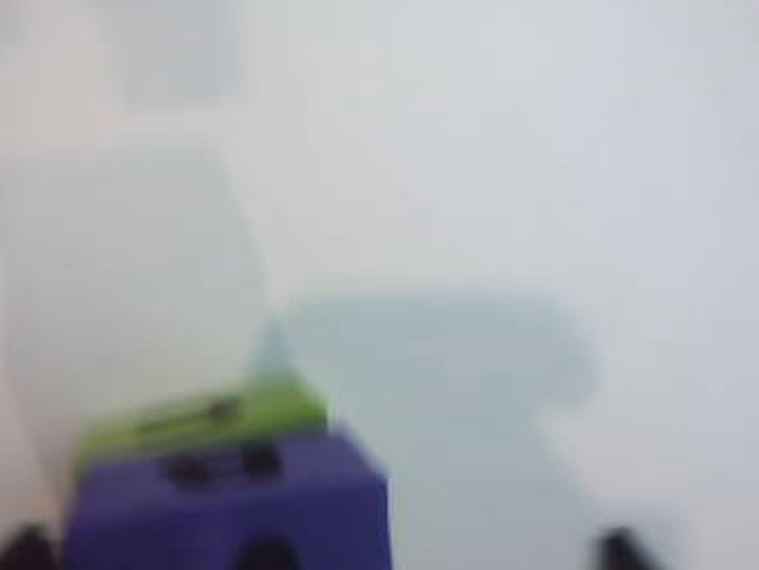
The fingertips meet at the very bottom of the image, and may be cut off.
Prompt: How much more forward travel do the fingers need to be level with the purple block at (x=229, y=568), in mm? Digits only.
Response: 32

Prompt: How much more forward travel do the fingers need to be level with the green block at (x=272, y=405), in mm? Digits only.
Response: 95

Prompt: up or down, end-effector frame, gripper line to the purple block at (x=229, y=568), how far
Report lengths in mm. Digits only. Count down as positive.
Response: 43

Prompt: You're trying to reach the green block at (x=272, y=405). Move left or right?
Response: left

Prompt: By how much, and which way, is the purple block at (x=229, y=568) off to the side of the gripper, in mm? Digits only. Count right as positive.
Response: -20

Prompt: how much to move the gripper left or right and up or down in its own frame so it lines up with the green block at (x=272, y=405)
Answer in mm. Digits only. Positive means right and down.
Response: (-26, 72)

